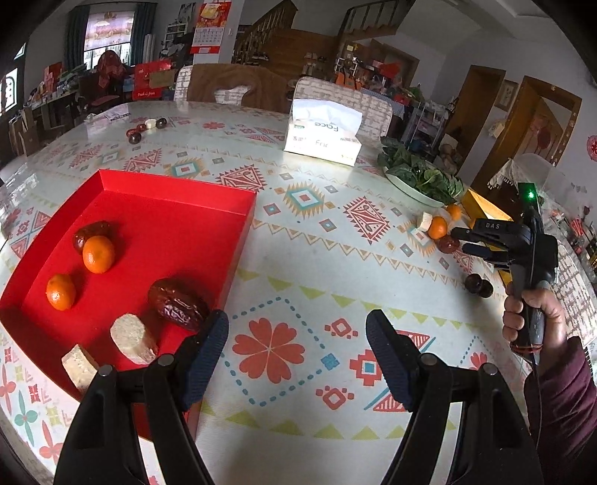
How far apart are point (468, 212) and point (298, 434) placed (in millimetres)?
574

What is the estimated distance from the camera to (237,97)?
716 millimetres

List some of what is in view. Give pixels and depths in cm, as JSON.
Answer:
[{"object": "table", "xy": [306, 261], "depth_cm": 22.9}, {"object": "red tray", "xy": [179, 194], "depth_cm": 23.2}]

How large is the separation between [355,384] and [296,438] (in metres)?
0.06

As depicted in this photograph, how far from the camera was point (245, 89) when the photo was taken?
27.44 inches

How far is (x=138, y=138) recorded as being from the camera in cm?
32.5

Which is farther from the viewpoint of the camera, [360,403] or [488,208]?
[488,208]

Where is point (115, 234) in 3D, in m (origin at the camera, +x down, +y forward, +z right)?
(-0.018, 0.188, -0.195)

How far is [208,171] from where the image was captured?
30.2cm

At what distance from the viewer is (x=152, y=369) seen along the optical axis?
0.201ft

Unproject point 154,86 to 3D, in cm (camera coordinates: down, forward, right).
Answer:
(-179.6, 164.2, -156.0)

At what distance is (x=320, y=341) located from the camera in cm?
17.6

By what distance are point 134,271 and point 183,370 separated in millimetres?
152

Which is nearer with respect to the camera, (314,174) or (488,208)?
(314,174)

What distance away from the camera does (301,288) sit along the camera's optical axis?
20.6 cm

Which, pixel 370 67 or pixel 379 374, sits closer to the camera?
pixel 379 374

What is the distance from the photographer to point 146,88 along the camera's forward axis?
1.62 m

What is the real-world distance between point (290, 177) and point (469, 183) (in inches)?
117.58
